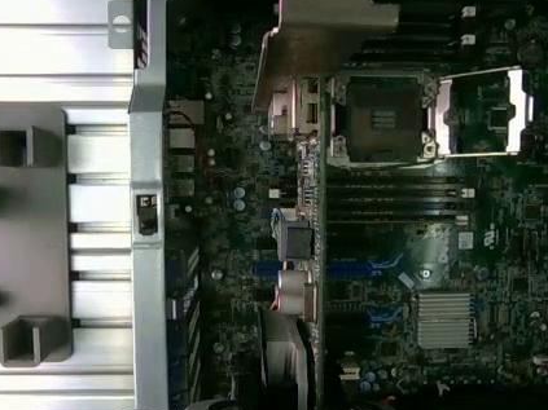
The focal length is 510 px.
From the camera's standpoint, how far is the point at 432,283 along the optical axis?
41.0 cm

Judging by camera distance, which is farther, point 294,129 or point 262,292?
point 262,292

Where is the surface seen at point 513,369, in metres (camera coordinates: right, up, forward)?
(0.196, -0.135, 0.417)

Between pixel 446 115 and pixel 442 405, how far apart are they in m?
0.222

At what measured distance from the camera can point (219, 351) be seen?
0.401 meters

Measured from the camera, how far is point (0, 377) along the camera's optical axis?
0.411 m

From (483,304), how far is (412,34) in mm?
222

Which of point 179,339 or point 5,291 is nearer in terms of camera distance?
point 179,339

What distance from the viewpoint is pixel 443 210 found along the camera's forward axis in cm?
40.7

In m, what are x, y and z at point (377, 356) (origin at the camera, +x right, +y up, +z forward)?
(0.083, -0.122, 0.409)

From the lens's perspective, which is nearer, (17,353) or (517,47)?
(17,353)

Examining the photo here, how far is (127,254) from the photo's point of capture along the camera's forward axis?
41.4 centimetres

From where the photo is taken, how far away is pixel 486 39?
16.06 inches

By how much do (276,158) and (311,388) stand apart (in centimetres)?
28.5

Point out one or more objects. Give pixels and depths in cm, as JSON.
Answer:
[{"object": "CPU socket", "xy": [377, 117], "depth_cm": 40.2}, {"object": "gpu", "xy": [316, 283], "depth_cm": 13.8}]

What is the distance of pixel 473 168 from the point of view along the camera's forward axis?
16.12 inches

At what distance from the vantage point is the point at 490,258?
0.412 m

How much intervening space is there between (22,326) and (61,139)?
0.502 ft
